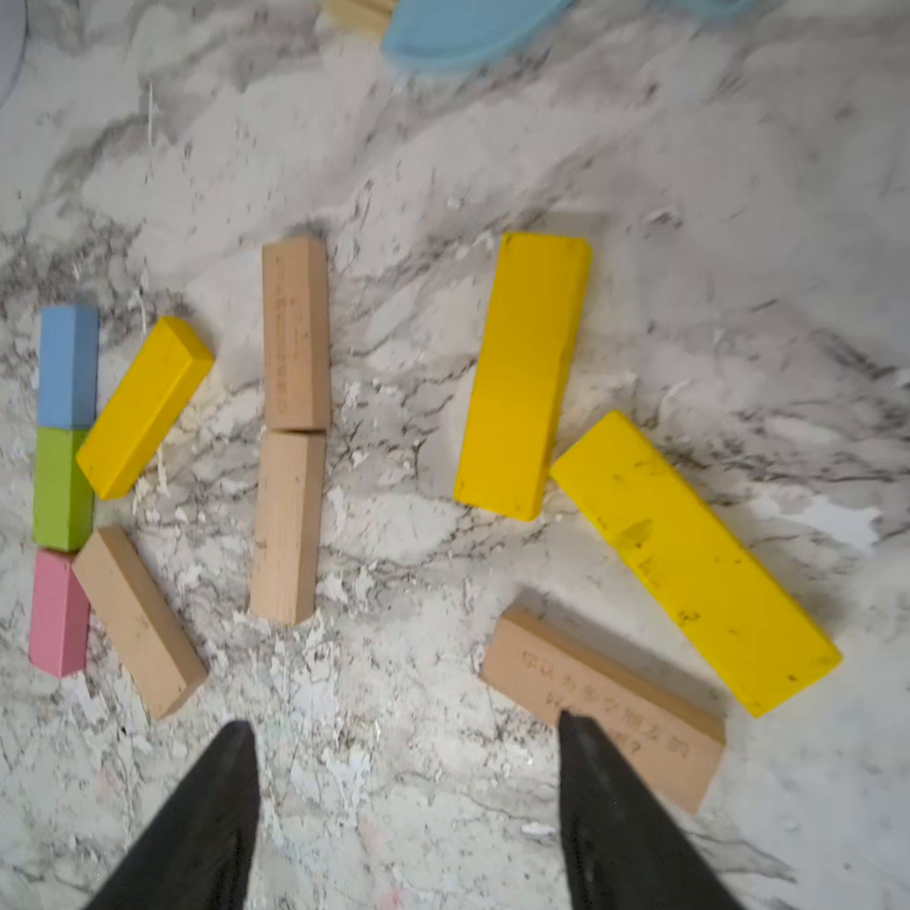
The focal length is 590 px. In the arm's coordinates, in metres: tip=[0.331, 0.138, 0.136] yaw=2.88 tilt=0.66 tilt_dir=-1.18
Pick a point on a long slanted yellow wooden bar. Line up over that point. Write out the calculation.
Long slanted yellow wooden bar: at (693, 561)
Spot straight below the gripper: (551, 589)
Gap right in the picture: about 0.046 m
Gap up in the picture: about 0.015 m
Picture right, in the arm's axes = (cos(yaw), sin(yaw)) = (cos(2.88), sin(2.88)) = (-0.966, 0.259)
Picture up, in the arm's axes = (-sin(yaw), cos(yaw)) = (-0.259, -0.966)
Move = gap right * picture right + gap up * picture up = 0.046 * (-0.966, 0.259) + 0.015 * (-0.259, -0.966) = (-0.048, -0.003) m
Target = tip + move = (0.331, 0.138) + (-0.048, -0.003) = (0.283, 0.135) m
Length of the move = sqrt((-0.048)^2 + (-0.003)^2) = 0.048 m
Lined up already (within 0.02 m)? 0.048 >= 0.02, so no
